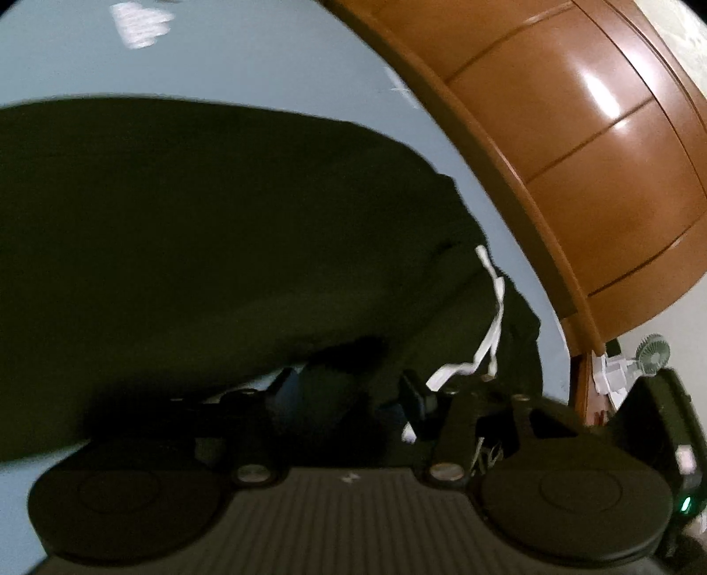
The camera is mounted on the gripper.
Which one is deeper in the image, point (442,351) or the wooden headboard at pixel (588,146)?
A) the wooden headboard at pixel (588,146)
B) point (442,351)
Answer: A
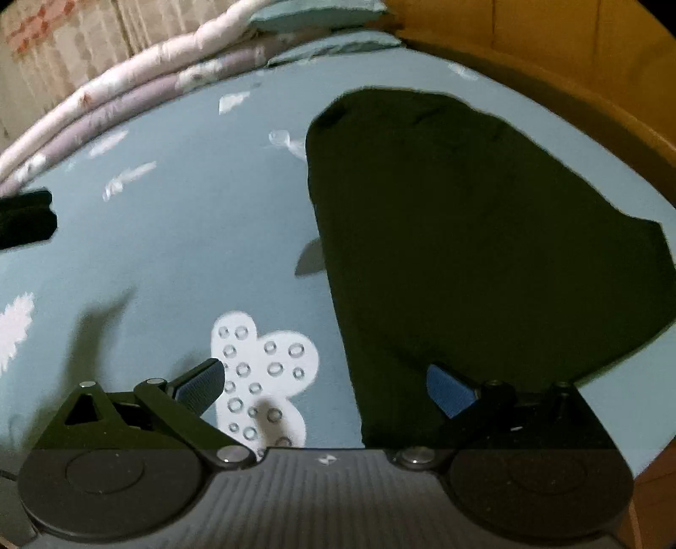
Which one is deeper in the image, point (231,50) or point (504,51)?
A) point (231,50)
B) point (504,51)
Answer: A
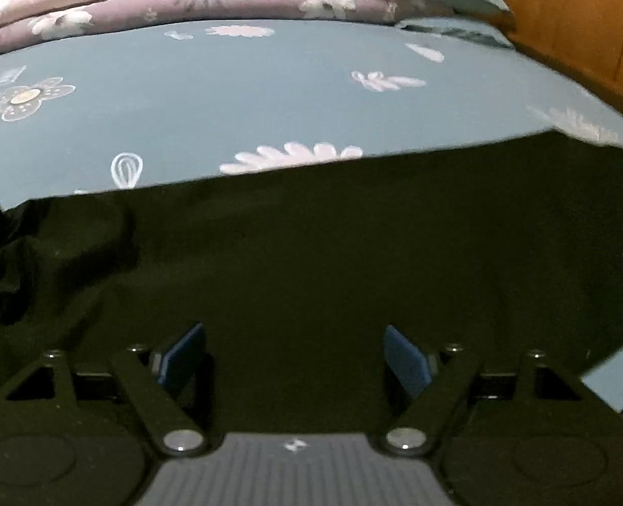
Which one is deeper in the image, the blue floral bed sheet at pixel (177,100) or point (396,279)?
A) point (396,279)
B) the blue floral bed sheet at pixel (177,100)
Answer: B
